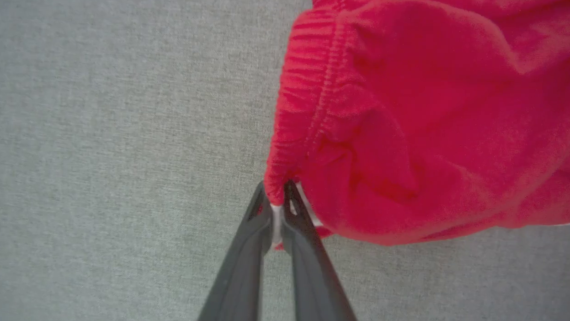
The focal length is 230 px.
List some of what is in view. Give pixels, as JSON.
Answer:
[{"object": "gathered waistband", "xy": [305, 113]}]

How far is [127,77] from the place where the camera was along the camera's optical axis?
0.128m

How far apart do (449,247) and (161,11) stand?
0.218m

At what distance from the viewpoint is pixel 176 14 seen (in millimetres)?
127

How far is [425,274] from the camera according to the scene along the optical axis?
131 millimetres

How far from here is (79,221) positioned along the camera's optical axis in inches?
5.09

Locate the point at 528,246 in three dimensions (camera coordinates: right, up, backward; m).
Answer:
(0.145, -0.051, -0.126)

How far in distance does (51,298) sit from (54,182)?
72 mm

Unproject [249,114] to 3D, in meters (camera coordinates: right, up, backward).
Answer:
(-0.020, 0.025, -0.124)

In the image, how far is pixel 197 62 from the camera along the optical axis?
0.126m

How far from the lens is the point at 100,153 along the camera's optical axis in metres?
0.128

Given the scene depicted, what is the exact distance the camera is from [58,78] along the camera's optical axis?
131 millimetres

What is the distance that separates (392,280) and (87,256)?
0.592ft

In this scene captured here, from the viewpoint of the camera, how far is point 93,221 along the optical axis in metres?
0.129

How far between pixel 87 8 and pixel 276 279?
0.195 m
